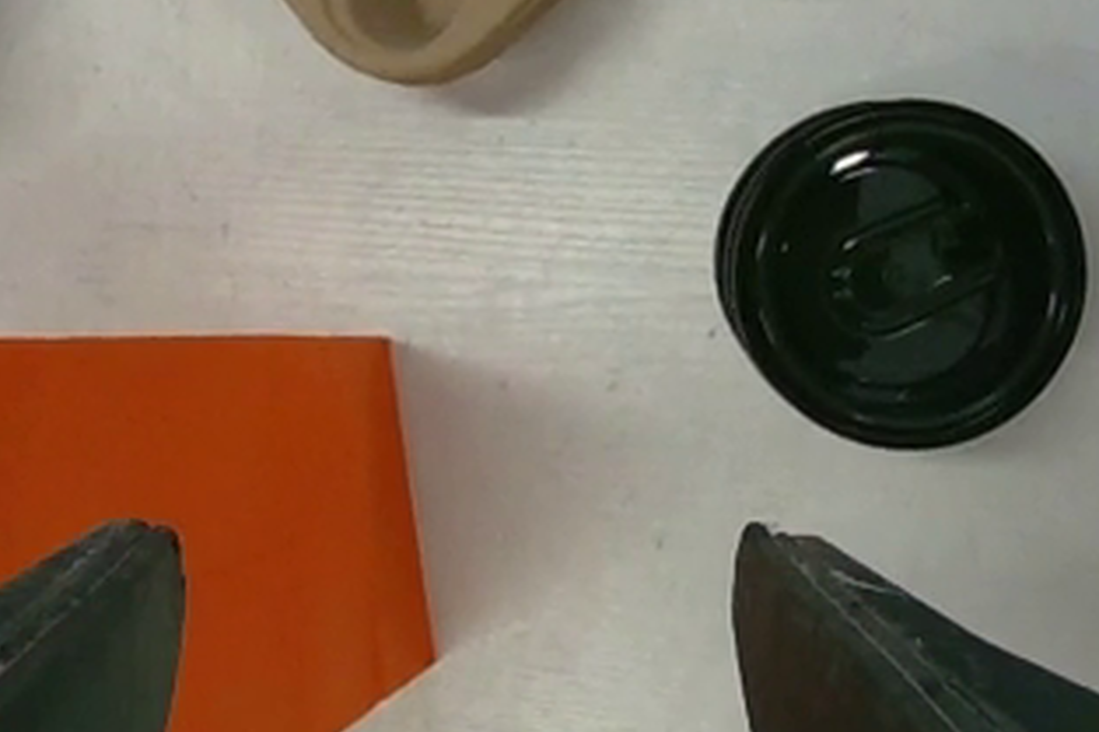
With pixel x increasing to the right, is the image centre's x minus the round black plastic lid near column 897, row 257's x-coordinate positive or negative? Answer: negative
Suppose the arm on whichever side of the frame is closer handles the round black plastic lid. Is that the left-side arm? Answer: no
